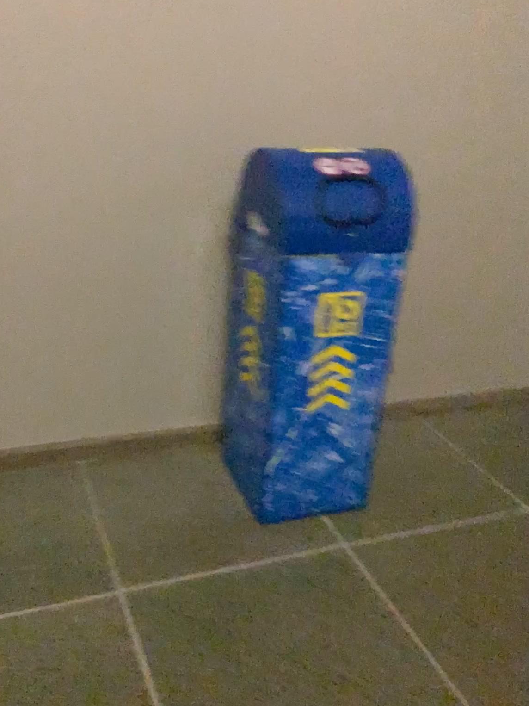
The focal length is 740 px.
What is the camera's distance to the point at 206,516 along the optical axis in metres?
2.26

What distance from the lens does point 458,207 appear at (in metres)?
2.74

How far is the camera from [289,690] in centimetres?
169

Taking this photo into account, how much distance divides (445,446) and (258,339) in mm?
1085

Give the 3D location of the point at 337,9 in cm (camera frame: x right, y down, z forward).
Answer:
(22, -103, 226)

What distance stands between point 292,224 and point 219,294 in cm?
61

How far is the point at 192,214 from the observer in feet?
7.70

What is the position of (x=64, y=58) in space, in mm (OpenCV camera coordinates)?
(-546, -801, 2015)

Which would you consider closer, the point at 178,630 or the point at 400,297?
the point at 178,630

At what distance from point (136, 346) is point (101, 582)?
0.81 m

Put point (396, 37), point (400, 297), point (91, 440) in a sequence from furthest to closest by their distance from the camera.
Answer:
1. point (400, 297)
2. point (91, 440)
3. point (396, 37)

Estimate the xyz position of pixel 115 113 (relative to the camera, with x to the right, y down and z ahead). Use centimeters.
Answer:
(-43, -69, 213)

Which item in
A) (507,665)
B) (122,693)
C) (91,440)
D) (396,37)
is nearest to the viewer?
(122,693)

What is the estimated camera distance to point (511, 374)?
3177 millimetres

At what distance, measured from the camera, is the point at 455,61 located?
249 centimetres

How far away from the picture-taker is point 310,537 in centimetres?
222

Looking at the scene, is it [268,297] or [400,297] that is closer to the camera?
[268,297]

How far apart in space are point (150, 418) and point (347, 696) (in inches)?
47.7

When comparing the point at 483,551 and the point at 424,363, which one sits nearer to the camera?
the point at 483,551

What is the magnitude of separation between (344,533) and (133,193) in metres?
1.22

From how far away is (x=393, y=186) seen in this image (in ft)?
6.61

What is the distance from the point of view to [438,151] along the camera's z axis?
103 inches

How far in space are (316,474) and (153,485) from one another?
539 mm
